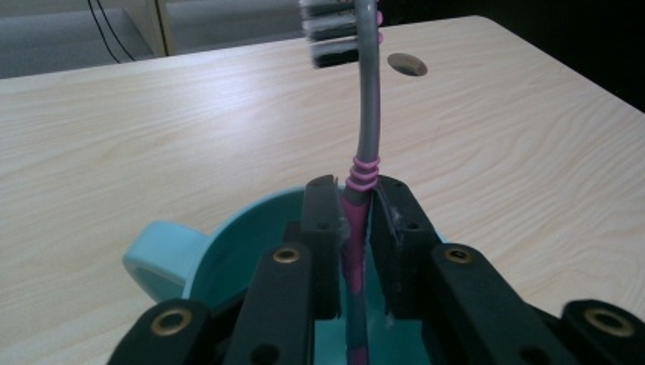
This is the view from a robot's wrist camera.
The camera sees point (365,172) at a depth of 3.7 in.
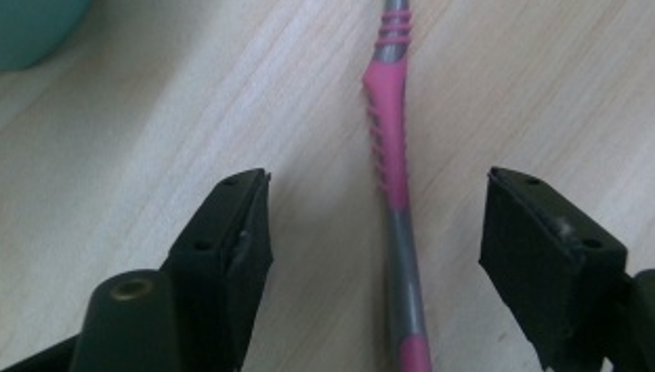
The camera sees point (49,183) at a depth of 4.7 in.
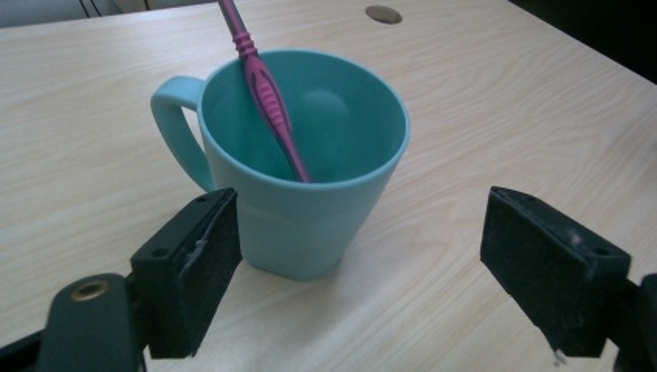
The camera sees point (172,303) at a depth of 2.5 in.
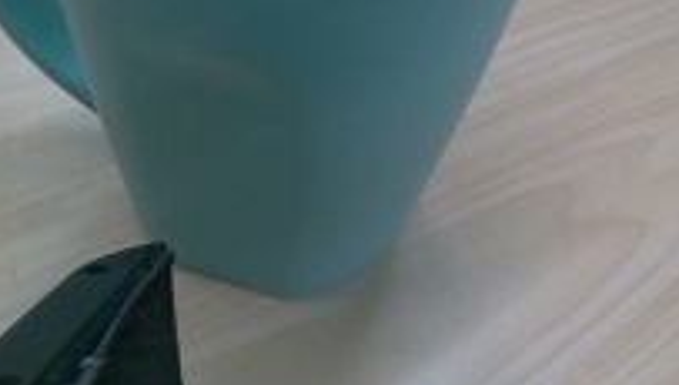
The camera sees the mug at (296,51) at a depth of 4.1 in.
